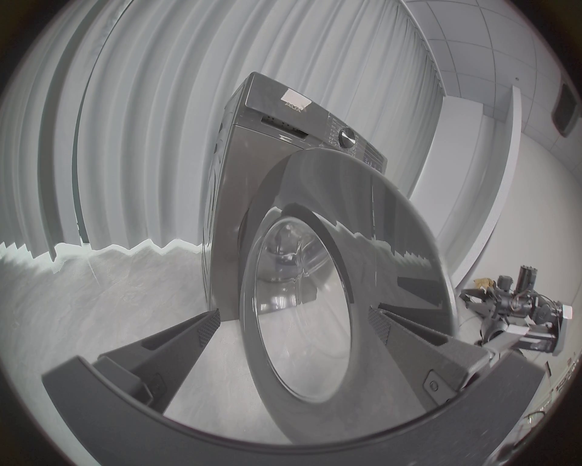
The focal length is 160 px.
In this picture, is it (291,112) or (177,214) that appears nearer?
(291,112)

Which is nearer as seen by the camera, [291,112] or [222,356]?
[291,112]

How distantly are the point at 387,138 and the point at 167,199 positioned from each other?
6.080 ft

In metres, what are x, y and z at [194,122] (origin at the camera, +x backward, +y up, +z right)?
(-0.591, 0.532, -0.462)

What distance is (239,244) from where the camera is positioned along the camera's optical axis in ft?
1.350

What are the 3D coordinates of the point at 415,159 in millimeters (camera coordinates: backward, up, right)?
(-1639, 977, 1681)

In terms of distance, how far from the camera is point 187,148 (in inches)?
25.26

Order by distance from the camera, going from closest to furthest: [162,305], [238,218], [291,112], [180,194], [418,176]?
[291,112], [238,218], [162,305], [180,194], [418,176]

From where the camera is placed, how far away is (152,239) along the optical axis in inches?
30.20

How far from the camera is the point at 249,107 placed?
0.251 metres

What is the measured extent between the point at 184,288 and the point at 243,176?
0.666 m

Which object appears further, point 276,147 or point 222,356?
point 222,356

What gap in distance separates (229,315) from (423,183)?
111.13 inches

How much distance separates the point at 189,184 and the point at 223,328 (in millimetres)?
728

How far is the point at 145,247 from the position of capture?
754mm

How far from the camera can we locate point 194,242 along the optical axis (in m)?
0.909

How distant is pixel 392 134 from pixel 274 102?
5.252 feet

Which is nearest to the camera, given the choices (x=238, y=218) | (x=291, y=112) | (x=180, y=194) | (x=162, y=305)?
(x=291, y=112)

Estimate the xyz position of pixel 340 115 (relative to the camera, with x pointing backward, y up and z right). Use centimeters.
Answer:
(-92.0, 82.7, 35.3)

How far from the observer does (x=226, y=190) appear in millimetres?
335

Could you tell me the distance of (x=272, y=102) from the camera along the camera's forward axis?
26.8 cm

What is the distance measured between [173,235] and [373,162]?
43.89 inches

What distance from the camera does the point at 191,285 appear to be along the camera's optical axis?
0.697 m
